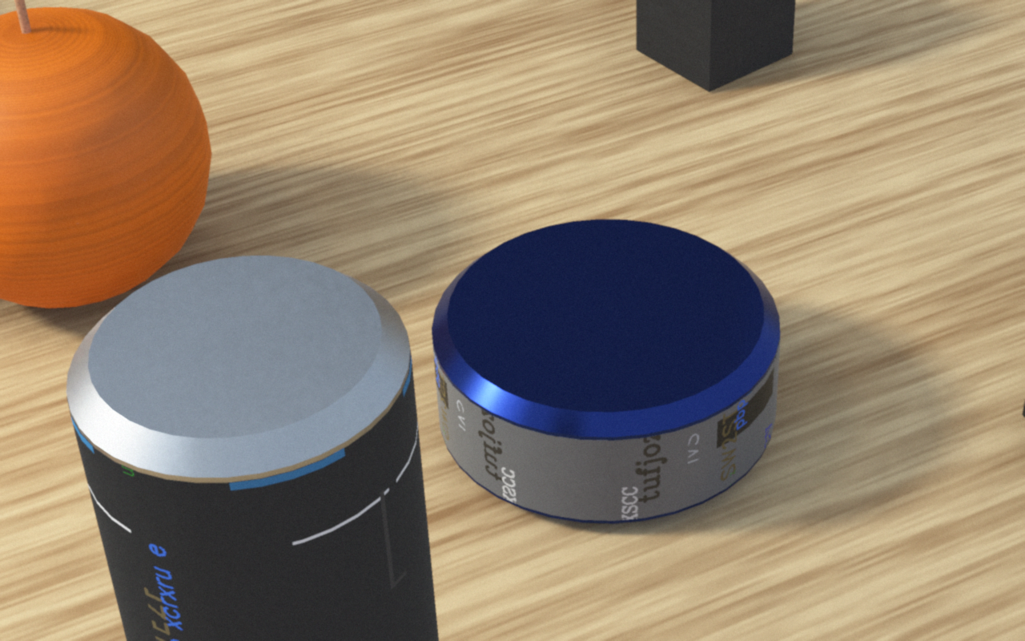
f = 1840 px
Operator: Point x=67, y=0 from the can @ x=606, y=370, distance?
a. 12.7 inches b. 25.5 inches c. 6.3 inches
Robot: a.
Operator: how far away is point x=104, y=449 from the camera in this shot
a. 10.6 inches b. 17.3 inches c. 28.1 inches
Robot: a.
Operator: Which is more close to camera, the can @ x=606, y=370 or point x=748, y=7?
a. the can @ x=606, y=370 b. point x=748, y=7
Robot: a.
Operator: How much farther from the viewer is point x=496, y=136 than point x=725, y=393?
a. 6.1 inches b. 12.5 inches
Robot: a.
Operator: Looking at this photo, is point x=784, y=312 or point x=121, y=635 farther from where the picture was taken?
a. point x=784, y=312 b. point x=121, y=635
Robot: a.
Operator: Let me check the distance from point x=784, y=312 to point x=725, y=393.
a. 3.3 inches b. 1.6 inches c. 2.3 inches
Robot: a.
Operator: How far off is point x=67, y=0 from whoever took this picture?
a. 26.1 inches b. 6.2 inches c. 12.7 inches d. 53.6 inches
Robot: a.
